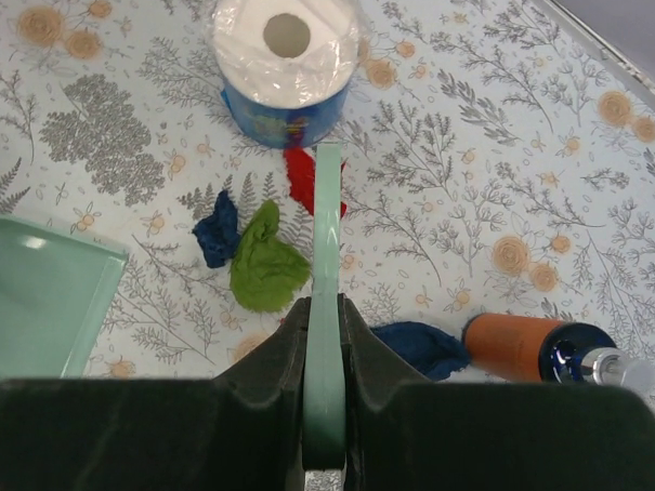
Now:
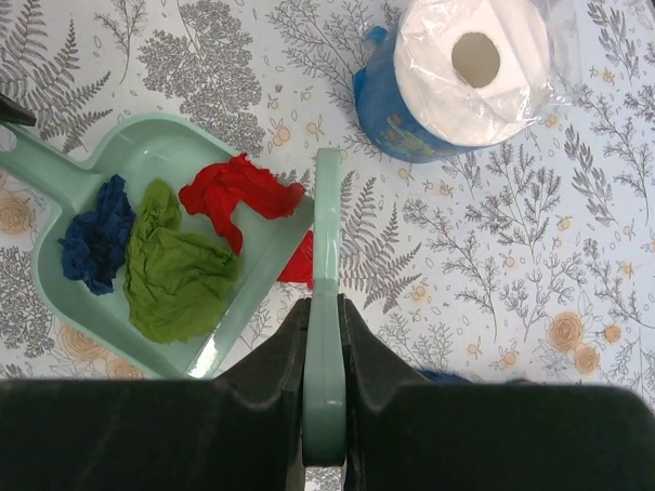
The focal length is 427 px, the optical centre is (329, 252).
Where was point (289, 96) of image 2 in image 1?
[175, 129]
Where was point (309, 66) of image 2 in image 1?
[184, 99]
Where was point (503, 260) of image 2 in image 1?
[421, 207]
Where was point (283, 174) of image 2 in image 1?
[189, 195]
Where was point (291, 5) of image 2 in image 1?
[155, 57]
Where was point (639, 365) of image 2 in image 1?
[602, 266]
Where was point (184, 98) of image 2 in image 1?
[87, 159]
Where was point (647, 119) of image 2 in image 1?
[514, 41]
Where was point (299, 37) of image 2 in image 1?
[169, 79]
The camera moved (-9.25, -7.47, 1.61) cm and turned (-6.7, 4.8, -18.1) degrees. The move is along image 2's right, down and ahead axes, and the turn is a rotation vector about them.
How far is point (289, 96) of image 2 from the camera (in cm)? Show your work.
In image 1: (175, 129)
Lens distortion: small
With the camera's turn undone = (175, 129) rotated by (6.7, -4.8, 18.1) degrees = (184, 17)
Parallax in x = 184 - 289 = -105 px
Pixels from centre = 184 - 329 = -145 px
Depth = (focal length * move right - pixels from centre * move ahead) / parallax = (427 * (-9.25) - (-145) * 1.61) / (-105) = (-3949.75 - (-233.45)) / (-105) = -3716.3 / (-105) = 35.4 cm
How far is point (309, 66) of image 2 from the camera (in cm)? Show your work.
In image 1: (184, 99)
Lens distortion: small
With the camera's turn undone = (184, 99) rotated by (6.7, -4.8, 18.1) degrees = (202, -12)
Parallax in x = 202 - 309 = -107 px
Pixels from centre = 202 - 329 = -127 px
Depth = (focal length * move right - pixels from centre * move ahead) / parallax = (427 * (-9.25) - (-127) * 1.61) / (-107) = (-3949.75 - (-204.47)) / (-107) = -3745.28 / (-107) = 35.0 cm
